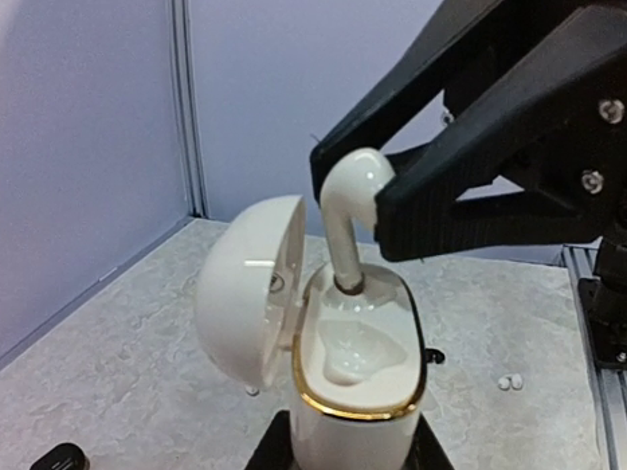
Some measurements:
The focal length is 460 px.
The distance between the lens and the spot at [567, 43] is 8 centimetres.
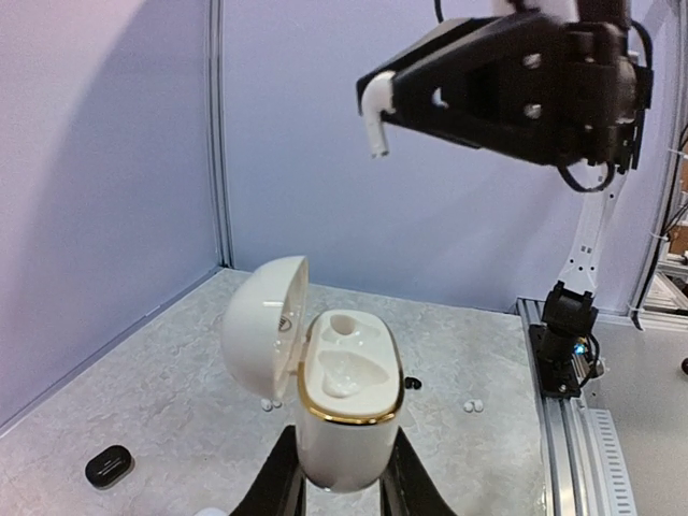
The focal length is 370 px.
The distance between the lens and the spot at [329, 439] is 6 centimetres.
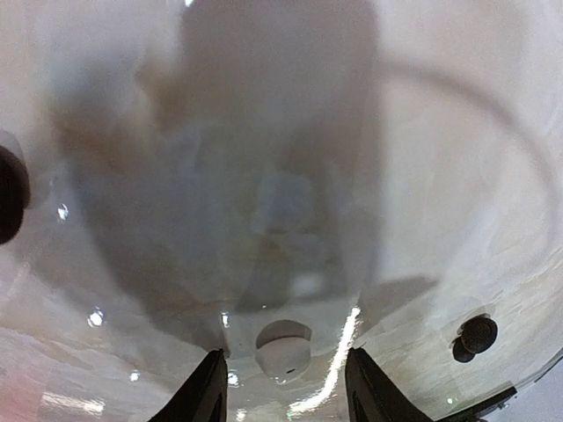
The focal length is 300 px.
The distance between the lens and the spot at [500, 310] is 12 centimetres.
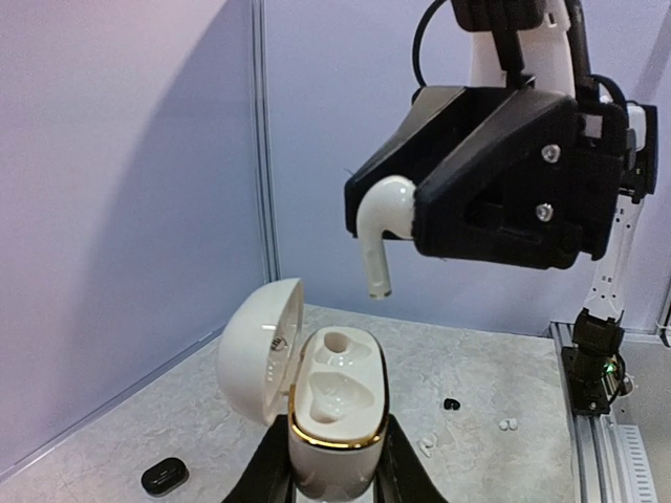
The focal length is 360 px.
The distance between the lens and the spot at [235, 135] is 81 centimetres.
